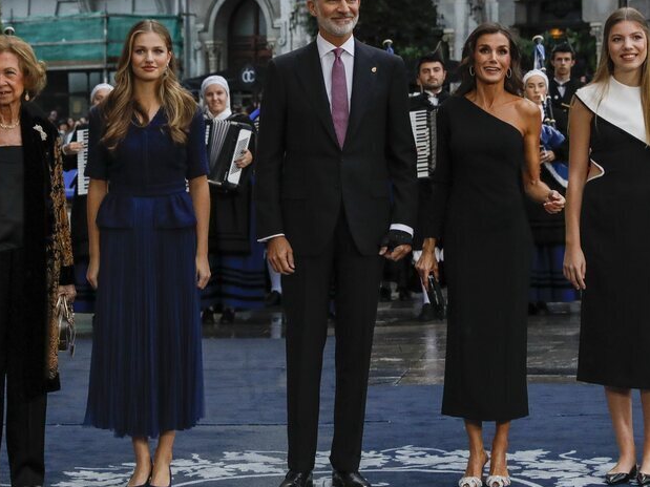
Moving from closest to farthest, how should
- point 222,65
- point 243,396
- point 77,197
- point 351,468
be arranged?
point 351,468 < point 243,396 < point 77,197 < point 222,65

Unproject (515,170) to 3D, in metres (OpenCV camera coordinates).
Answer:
(0.79, -0.30, 7.83)

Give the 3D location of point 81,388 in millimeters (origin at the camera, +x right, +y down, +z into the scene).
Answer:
(-1428, 852, 11052)

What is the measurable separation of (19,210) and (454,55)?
29769 mm

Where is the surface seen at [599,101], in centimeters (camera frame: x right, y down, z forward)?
(115, -59, 788)

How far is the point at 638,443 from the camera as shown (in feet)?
27.7

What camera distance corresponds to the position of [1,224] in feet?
25.4

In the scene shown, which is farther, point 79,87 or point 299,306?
point 79,87

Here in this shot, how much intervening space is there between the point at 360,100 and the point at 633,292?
1398 mm

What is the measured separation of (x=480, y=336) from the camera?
25.5 ft

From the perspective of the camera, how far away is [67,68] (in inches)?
1687

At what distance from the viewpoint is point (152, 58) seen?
7679mm

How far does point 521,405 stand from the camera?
25.4 feet

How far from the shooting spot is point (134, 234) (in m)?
7.67

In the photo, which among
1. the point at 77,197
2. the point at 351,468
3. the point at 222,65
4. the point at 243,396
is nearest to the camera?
the point at 351,468

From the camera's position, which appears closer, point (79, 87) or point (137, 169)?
point (137, 169)

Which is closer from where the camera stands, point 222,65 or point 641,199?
point 641,199

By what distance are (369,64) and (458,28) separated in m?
30.0

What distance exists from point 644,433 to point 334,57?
6.86ft

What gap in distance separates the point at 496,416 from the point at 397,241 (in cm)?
82

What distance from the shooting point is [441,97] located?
1477cm

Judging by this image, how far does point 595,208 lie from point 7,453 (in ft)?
8.78

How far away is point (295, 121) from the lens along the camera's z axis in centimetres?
766
